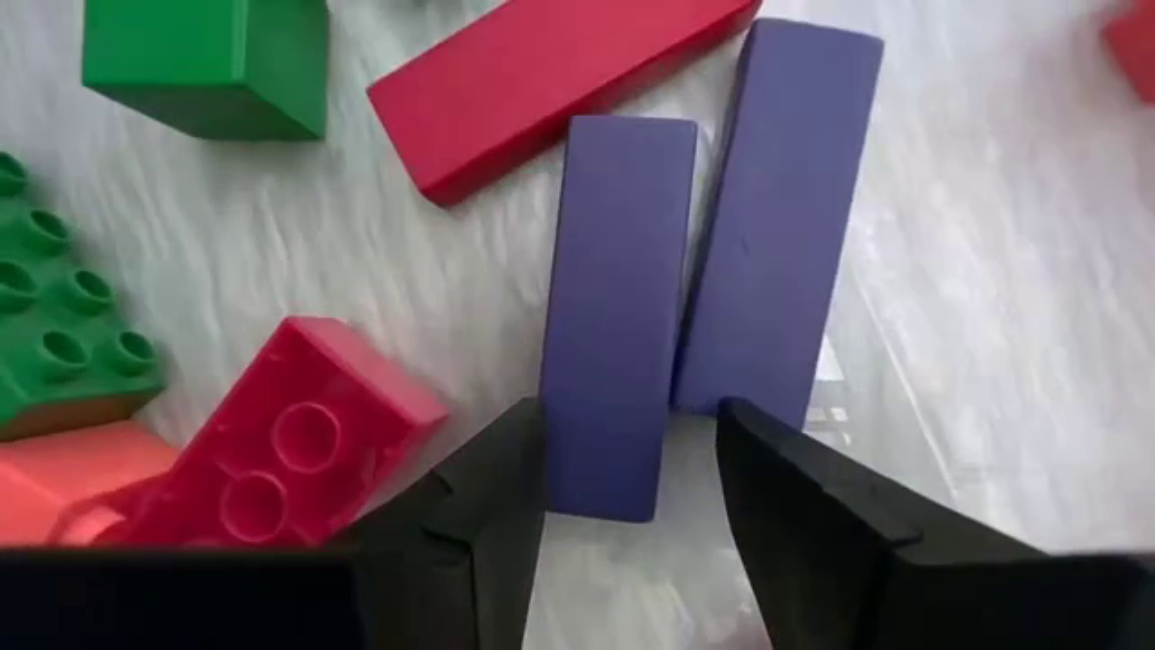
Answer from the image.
**Question:** Would the test x > width / 2 evaluate to true for the green square block at 213,64?
**Answer:** No

**Question:** Placing cropped thumbnails of the green square block at 213,64 and the small red block at 554,56 side by side in their original left-to-right order, which would be at the right end, the small red block at 554,56 or the green square block at 213,64?
**Answer:** The small red block

